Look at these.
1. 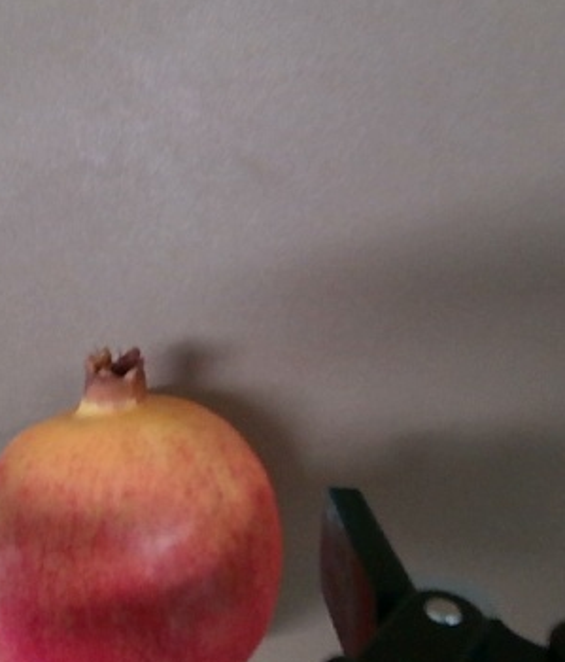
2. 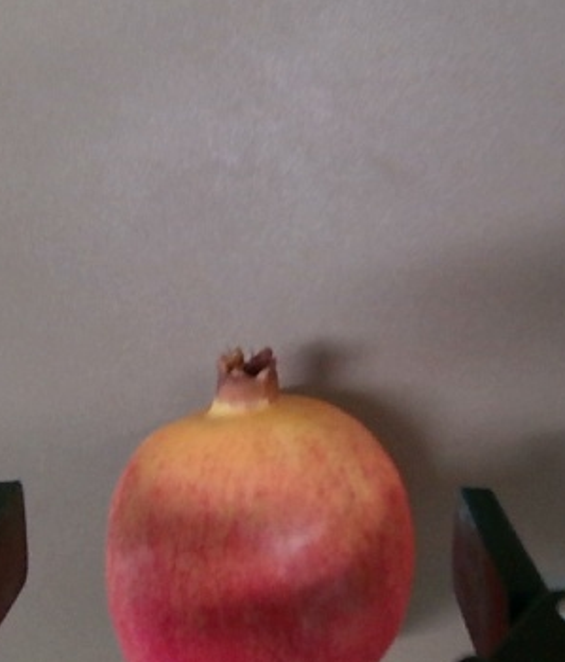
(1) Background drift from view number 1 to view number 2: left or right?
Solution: Right
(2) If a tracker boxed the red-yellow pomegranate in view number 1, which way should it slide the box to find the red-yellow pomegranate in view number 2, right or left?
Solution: Right
